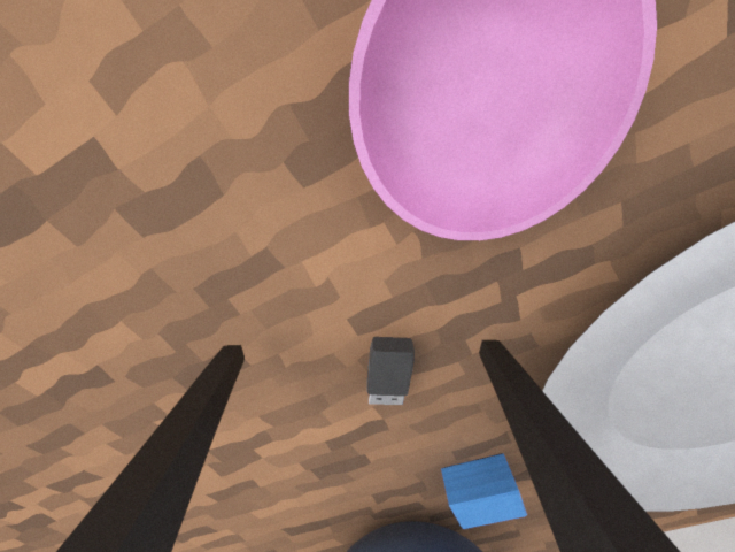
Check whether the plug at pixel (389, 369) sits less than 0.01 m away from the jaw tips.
Nope
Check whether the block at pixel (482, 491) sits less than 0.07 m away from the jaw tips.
Nope
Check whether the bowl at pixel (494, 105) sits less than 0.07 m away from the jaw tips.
Nope
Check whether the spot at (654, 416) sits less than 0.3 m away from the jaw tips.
Yep
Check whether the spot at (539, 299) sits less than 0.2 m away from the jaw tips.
Yep
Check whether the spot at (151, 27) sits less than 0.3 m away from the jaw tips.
Yep
